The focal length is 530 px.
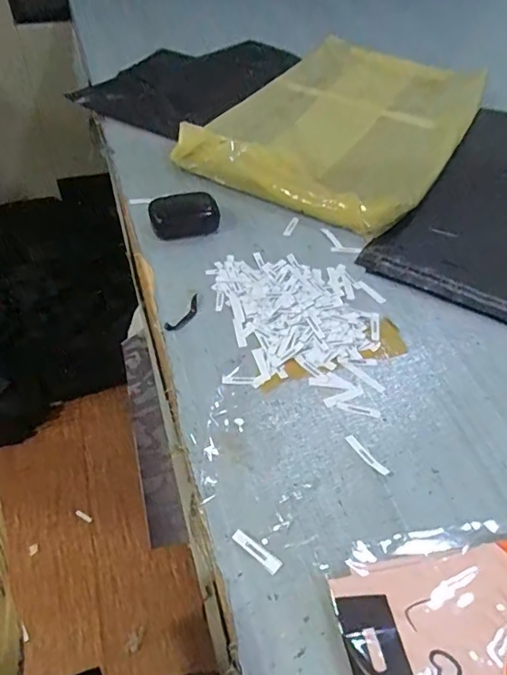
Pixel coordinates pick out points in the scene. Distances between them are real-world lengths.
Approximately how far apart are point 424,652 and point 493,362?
0.268 m

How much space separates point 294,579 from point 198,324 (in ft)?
0.812

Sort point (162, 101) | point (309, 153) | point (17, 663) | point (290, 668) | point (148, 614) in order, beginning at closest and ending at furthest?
point (290, 668) → point (17, 663) → point (309, 153) → point (148, 614) → point (162, 101)

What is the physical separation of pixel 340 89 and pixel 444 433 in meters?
0.621

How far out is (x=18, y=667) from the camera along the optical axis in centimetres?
50.4

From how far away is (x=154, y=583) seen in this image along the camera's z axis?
0.987 metres

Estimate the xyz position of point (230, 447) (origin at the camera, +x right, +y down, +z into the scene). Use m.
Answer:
(-0.018, 0.087, 0.419)

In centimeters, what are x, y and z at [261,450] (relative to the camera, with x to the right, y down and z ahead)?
(0.6, 9.0, 42.1)

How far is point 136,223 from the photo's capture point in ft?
1.986

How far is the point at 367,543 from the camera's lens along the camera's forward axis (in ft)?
1.212

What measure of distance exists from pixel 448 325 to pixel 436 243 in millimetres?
136

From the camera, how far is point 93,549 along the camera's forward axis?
105.5 cm

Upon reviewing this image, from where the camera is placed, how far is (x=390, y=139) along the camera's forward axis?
2.385 ft

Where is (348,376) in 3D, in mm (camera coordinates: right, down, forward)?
(85, 35, 474)

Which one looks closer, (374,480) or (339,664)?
(339,664)

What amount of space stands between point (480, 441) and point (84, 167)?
1609mm

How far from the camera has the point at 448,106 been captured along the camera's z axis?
80.7 centimetres

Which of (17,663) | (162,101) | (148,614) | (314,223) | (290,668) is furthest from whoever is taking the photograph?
(162,101)

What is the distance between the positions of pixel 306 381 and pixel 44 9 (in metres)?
1.508

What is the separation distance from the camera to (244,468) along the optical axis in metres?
0.409

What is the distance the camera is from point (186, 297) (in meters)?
0.529

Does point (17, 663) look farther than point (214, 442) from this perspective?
Yes

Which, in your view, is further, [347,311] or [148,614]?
[148,614]
